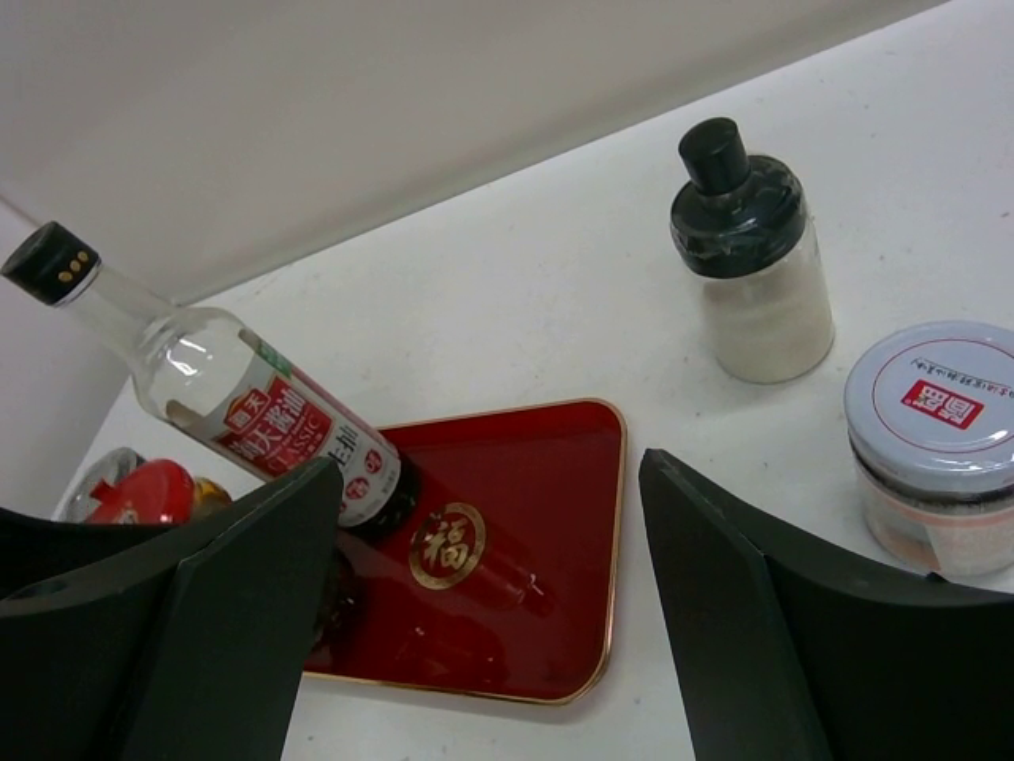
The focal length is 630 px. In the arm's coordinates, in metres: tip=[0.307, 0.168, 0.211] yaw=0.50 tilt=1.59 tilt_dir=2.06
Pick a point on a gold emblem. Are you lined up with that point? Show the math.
Gold emblem: pixel (449, 543)
Where the gripper would land if it went straight down: (710, 676)
Offset right in the image ≈ -0.140 m
Offset up in the image ≈ 0.097 m
Image right, in the arm's axes = (cos(yaw), sin(yaw)) = (cos(0.50), sin(0.50)) = (0.878, 0.479)
Image up, in the arm's axes = (-sin(yaw), cos(yaw)) = (-0.479, 0.878)
Move = offset right × image right + offset up × image up = -0.140 × (0.878, 0.479) + 0.097 × (-0.479, 0.878) = (-0.169, 0.018) m
New position = tip + move = (0.307, 0.168) + (-0.169, 0.018) = (0.138, 0.186) m
Distance to move = √((-0.169)² + 0.018²) = 0.170 m
Lined up (within 0.02 m)? 0.170 ≥ 0.02, so no
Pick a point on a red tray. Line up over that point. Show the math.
Red tray: pixel (487, 595)
Where the gripper would land if it went straight down: (710, 676)
Offset right in the image ≈ -0.112 m
Offset up in the image ≈ 0.059 m
Image right, in the arm's axes = (cos(yaw), sin(yaw)) = (cos(0.50), sin(0.50)) = (0.878, 0.479)
Image up, in the arm's axes = (-sin(yaw), cos(yaw)) = (-0.479, 0.878)
Move = offset right × image right + offset up × image up = -0.112 × (0.878, 0.479) + 0.059 × (-0.479, 0.878) = (-0.127, -0.002) m
New position = tip + move = (0.307, 0.168) + (-0.127, -0.002) = (0.180, 0.166) m
Distance to move = √((-0.127)² + (-0.002)²) = 0.127 m
Lined up to begin with (within 0.02 m)? 0.127 ≥ 0.02, so no
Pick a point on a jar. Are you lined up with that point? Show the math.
Jar: pixel (745, 237)
Where the gripper would land if it went straight down: (710, 676)
Offset right in the image ≈ 0.077 m
Offset up in the image ≈ 0.140 m
Image right, in the arm's axes = (cos(yaw), sin(yaw)) = (cos(0.50), sin(0.50)) = (0.878, 0.479)
Image up, in the arm's axes = (-sin(yaw), cos(yaw)) = (-0.479, 0.878)
Move = offset right × image right + offset up × image up = 0.077 × (0.878, 0.479) + 0.140 × (-0.479, 0.878) = (0.001, 0.160) m
New position = tip + move = (0.307, 0.168) + (0.001, 0.160) = (0.308, 0.328) m
Distance to move = √(0.001² + 0.160²) = 0.160 m
Lined up (within 0.02 m)? 0.160 ≥ 0.02, so no
